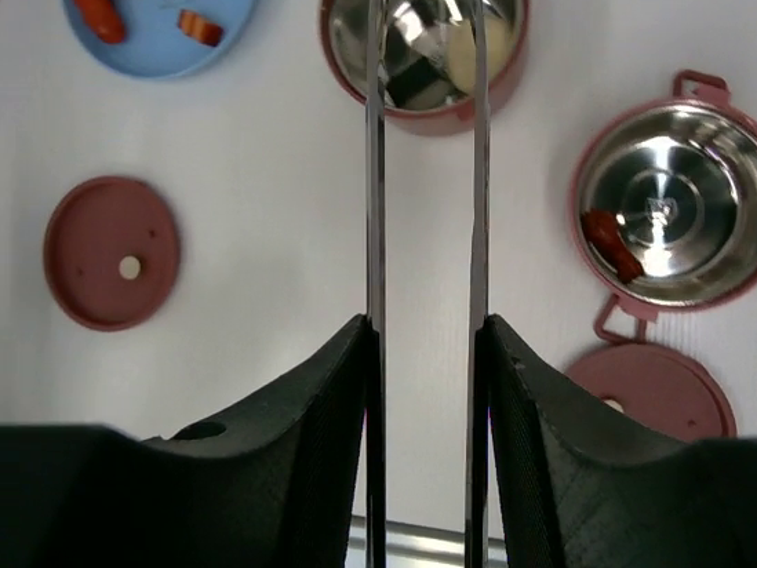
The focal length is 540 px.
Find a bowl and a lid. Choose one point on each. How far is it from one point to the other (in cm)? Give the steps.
Bowl: at (428, 95), depth ≈ 40.6 cm
Lid: at (112, 248), depth ≈ 50.4 cm
Offset in the image plane ≈ 32.1 cm
Depth offset = 50.4 - 40.6 = 9.8 cm
Straight-line distance = √(offset in the image plane² + depth offset²) = √(32.1² + 9.8²) = 33.6 cm
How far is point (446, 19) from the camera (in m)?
0.416
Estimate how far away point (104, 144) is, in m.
0.509
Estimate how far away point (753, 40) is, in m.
0.409
